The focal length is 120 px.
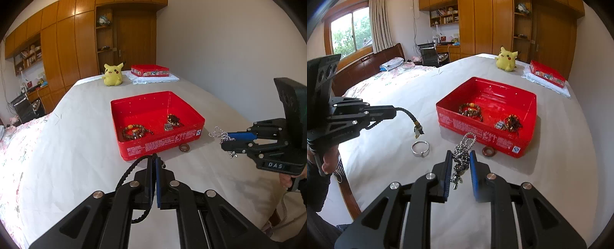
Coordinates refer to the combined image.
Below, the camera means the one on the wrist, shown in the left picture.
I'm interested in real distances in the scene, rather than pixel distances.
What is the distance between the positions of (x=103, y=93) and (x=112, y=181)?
55.6 cm

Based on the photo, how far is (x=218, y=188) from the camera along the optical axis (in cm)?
22.0

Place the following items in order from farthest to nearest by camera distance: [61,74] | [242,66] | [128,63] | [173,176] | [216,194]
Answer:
[128,63]
[61,74]
[242,66]
[173,176]
[216,194]

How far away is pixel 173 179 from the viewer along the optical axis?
0.09 m

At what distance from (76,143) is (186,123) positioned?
38.7cm

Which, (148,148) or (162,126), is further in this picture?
(162,126)

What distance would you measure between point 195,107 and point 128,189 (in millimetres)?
495

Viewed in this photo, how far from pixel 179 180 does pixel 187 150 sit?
0.09 m

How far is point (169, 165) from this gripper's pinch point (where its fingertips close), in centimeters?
16.0

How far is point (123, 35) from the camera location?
6.218ft

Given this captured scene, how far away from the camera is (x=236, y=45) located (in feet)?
2.22

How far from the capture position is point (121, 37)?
1906mm

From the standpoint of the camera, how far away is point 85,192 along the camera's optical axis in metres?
0.21

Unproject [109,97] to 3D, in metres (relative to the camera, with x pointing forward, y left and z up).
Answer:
(0.575, 0.232, 0.174)

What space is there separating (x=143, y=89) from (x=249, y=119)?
1000 mm

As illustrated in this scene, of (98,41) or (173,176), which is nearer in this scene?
(173,176)

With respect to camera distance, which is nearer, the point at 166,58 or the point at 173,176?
the point at 173,176

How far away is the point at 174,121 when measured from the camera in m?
0.39

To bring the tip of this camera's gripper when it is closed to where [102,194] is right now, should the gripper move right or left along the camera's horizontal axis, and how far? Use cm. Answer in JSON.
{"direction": "left", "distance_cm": 3.4}

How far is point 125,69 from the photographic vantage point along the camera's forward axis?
243.0 cm

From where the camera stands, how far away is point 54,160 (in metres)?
0.26

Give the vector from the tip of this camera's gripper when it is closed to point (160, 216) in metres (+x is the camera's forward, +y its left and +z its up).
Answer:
(0.052, -0.013, -0.132)

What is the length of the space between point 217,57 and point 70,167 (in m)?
1.48

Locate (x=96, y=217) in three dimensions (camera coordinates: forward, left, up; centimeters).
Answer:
(4.7, 3.2, -4.9)

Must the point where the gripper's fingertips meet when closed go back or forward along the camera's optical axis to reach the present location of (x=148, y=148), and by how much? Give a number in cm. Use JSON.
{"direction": "forward", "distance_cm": 15.5}

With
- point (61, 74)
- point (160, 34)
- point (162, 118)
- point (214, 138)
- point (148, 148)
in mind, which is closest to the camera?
point (148, 148)

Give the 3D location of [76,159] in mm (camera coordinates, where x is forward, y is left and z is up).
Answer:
(277, 219, -82)
